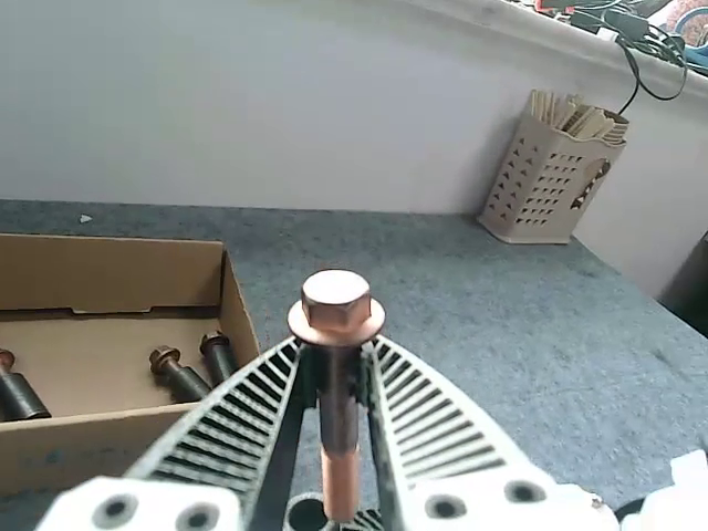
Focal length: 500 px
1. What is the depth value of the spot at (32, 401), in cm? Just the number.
26.6
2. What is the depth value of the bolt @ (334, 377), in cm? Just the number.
11.4
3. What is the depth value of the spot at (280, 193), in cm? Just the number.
55.4
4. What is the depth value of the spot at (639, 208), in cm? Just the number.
87.0
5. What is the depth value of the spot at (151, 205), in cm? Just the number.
49.2
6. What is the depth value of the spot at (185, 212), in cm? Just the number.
49.9
